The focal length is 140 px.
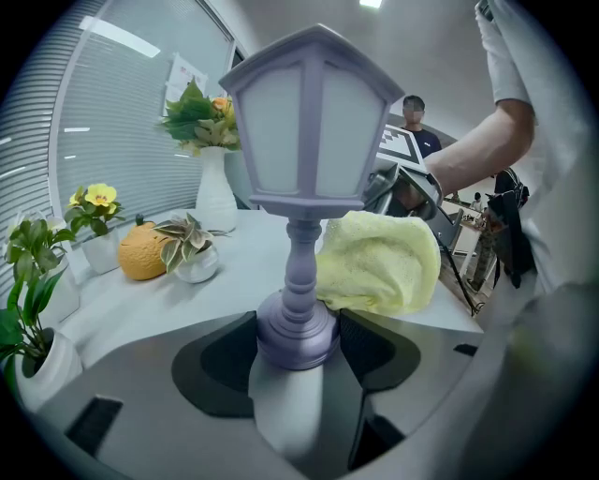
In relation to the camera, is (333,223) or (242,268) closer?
(333,223)

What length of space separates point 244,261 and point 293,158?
0.661 ft

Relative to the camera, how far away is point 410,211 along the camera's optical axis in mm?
128

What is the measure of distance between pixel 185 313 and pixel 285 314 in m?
0.118

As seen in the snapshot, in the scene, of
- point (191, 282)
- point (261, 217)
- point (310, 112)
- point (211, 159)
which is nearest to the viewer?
point (310, 112)

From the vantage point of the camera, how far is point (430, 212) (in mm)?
113

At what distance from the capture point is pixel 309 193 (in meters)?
0.051

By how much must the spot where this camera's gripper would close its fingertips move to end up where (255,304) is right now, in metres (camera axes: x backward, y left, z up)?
(-0.030, 0.056, -0.014)

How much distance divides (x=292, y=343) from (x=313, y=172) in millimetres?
94

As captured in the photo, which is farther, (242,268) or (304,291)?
(242,268)

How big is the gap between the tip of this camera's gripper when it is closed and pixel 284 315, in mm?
32

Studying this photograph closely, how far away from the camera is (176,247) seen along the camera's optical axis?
116 mm

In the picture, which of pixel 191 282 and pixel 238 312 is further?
pixel 191 282

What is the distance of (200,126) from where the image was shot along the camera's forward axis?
0.631ft

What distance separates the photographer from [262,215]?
1.689ft

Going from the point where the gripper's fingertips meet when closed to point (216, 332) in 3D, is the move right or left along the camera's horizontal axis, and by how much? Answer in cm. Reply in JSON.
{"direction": "left", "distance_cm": 4.8}

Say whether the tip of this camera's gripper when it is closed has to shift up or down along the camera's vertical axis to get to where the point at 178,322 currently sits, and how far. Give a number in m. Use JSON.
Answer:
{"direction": "down", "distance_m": 0.027}

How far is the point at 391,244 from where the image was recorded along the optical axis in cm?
7.8

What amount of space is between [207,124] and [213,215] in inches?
7.53

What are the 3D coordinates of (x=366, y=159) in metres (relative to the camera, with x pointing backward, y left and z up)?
(-0.048, -0.026, 0.032)

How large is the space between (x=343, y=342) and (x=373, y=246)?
6.8cm

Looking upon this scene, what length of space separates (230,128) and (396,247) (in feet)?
1.172

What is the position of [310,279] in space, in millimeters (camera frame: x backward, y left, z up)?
(-75, -5, -21)

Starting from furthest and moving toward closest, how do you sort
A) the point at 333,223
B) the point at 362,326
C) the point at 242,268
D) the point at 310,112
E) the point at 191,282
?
the point at 242,268
the point at 191,282
the point at 333,223
the point at 362,326
the point at 310,112

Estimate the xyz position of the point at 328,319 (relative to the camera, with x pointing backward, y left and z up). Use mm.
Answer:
(-93, -21, -56)

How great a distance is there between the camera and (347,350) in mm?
76

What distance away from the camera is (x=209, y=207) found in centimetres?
28.1
